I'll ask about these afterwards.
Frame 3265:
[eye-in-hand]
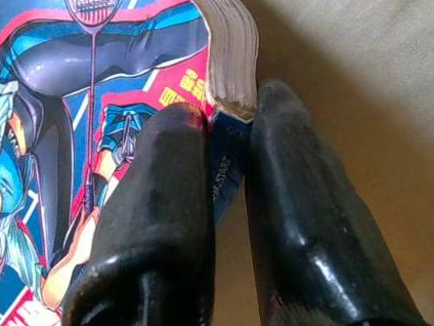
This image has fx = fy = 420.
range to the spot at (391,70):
4.5 inches
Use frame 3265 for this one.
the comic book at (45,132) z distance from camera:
6.7 inches
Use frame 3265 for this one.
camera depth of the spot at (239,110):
3.4 inches
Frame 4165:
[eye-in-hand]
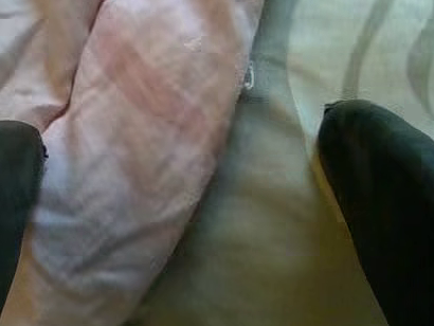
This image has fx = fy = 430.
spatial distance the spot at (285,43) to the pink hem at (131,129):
1.9 inches
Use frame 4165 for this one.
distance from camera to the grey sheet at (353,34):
4.5 inches
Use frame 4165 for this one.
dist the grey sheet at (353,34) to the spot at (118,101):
2.5 inches
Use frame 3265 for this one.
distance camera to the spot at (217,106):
3.3 inches
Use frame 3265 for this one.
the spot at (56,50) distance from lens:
6.3 inches
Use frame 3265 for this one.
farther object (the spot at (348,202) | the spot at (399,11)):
the spot at (399,11)
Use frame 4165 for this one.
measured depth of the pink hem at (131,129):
4.0 inches
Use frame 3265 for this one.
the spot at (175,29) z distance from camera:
5.1 inches
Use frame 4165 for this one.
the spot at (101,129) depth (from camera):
4.0 inches
